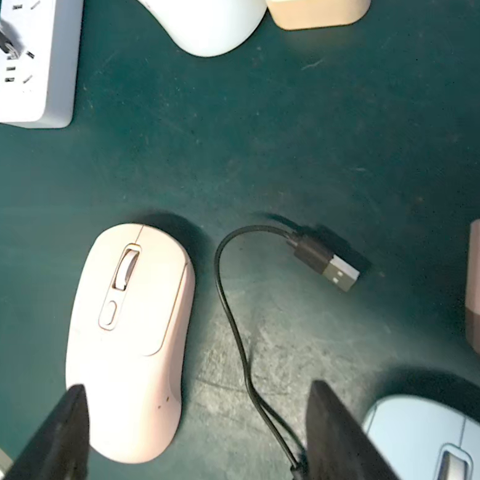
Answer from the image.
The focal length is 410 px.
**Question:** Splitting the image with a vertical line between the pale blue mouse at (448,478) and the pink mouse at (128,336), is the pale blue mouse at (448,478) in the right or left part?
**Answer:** right

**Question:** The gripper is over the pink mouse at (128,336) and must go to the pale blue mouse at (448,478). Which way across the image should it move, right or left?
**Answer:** right

